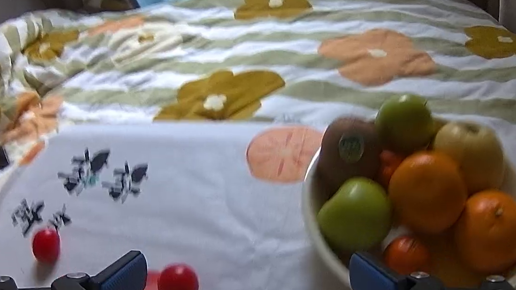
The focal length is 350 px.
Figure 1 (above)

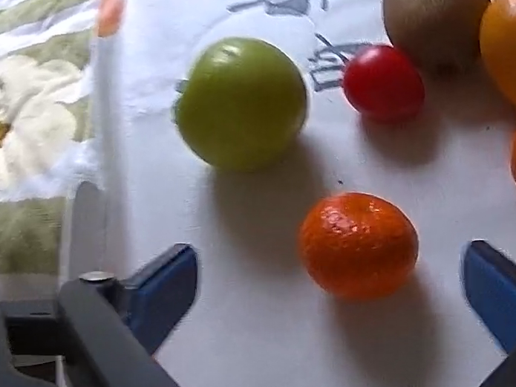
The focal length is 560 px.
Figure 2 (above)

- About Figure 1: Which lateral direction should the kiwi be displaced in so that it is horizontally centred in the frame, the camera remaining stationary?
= left
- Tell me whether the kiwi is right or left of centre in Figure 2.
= right
